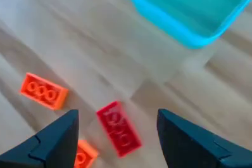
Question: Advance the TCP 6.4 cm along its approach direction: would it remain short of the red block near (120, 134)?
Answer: Yes

